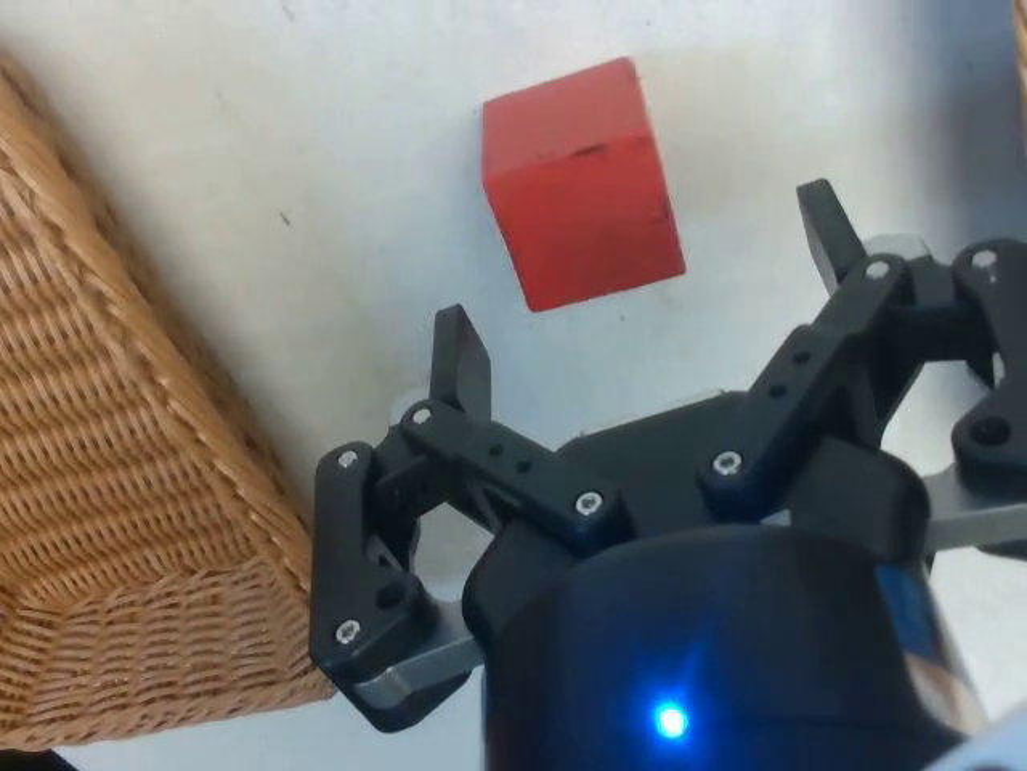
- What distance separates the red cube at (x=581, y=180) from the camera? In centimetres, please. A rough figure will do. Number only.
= 27
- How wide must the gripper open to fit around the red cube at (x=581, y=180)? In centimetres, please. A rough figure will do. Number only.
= 5
